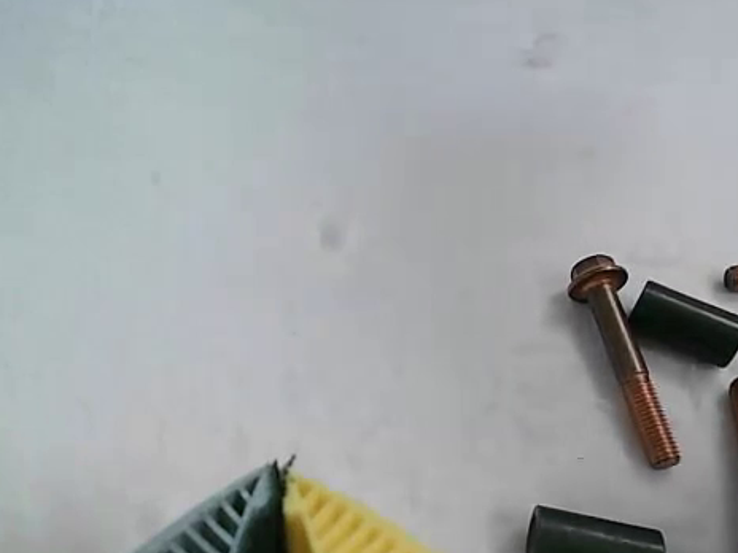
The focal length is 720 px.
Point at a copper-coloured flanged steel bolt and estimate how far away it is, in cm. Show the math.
Pixel: (595, 278)
Edge pixels: (585, 259), (680, 458)
Apparent size = sqrt((680 - 585)**2 + (458 - 259)**2) = 221 px
Real size ~ 7.3 cm
Depth = focal length * real size / apparent size = 720 * 7.3 / 221 = 23.8 cm
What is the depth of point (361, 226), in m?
0.283
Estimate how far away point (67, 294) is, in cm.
27.3
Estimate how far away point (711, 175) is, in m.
0.286
